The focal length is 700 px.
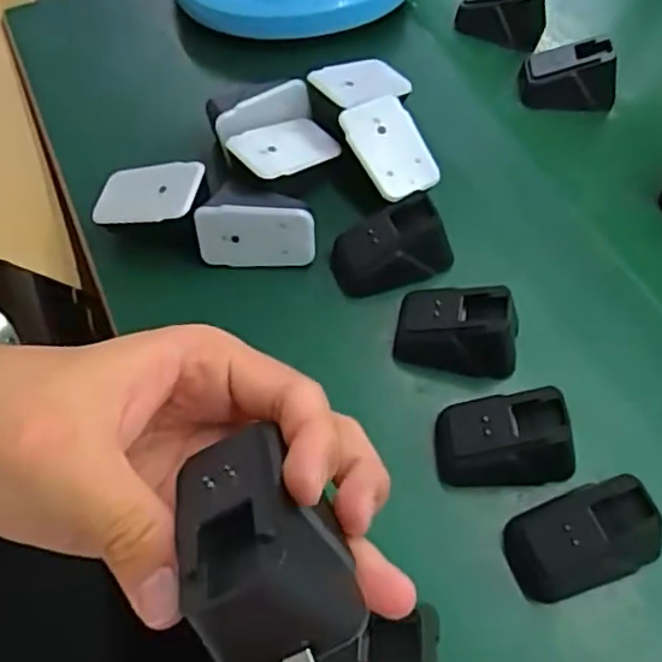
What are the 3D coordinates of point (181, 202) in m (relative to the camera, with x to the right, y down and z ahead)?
(-0.088, -0.076, 0.414)

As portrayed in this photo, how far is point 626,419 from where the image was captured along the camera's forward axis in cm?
39.1

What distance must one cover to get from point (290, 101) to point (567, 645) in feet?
1.156

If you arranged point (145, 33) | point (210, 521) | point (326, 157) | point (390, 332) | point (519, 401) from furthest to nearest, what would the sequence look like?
point (145, 33)
point (326, 157)
point (390, 332)
point (519, 401)
point (210, 521)

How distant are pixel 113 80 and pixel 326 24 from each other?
17.9cm

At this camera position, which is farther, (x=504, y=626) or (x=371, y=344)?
(x=371, y=344)

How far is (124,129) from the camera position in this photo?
556mm

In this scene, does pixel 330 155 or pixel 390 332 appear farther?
pixel 330 155

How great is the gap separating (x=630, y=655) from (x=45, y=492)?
274 millimetres

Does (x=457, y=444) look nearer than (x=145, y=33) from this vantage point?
Yes

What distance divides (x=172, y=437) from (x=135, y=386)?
1.14 inches

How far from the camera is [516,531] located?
0.347 metres

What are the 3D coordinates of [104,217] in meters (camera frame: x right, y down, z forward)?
(-0.138, -0.070, 0.432)

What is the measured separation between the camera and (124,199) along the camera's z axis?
0.431 metres

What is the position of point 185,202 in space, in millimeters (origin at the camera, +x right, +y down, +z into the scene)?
(-85, -75, 413)

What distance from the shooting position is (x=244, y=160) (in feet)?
1.399

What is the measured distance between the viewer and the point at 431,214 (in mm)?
404

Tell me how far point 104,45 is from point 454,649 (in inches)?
20.14

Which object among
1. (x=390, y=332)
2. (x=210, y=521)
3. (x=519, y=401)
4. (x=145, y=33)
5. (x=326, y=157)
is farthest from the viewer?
(x=145, y=33)

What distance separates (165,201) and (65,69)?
0.236 metres

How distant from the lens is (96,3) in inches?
23.05

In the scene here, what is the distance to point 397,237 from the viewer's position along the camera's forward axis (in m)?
0.408

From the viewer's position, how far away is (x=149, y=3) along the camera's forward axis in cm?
57.0
